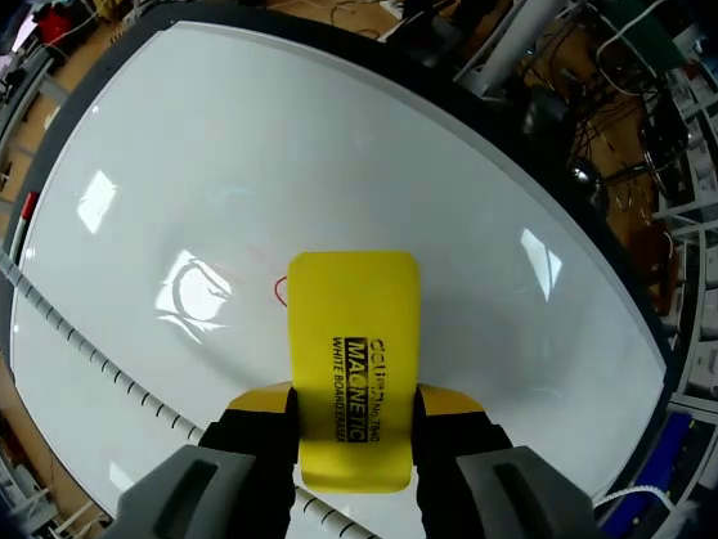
Determine whether the point at x=138, y=335 is located at a distance greater than 93 mm from the camera. True or false?

true

how far away is the point at x=218, y=283 from the camera in this shot

The depth is 154 mm.

Estimate how far from the lens the point at x=201, y=268 is.

It's roughly 154 mm from the lens.

What's the depth to the point at x=395, y=470?

Somewhere near 85 mm.

Along the viewing direction, how far away is the point at x=281, y=137?

Its depth is about 164 mm.

What's the range from the camera to the point at x=274, y=90?

The camera is 167 mm from the point at x=274, y=90.

Has the point at x=360, y=36 got more than 400 mm of space between it and the camera? True or false?

false

